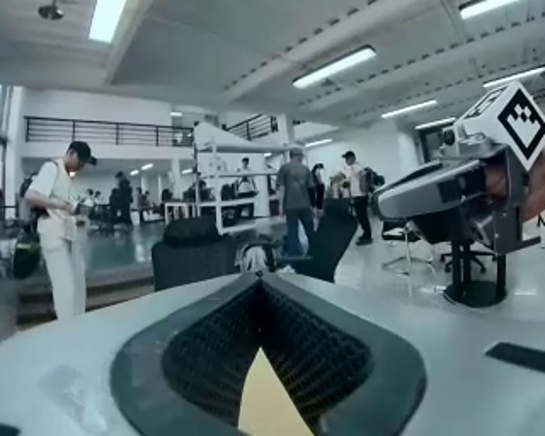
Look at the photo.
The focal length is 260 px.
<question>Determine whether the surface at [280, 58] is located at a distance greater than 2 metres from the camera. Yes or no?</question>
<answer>Yes</answer>
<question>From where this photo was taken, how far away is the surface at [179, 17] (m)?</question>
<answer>1.89 metres</answer>
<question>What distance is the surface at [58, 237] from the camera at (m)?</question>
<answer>1.66 metres</answer>
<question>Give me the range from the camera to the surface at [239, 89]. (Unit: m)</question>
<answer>3.70 metres</answer>
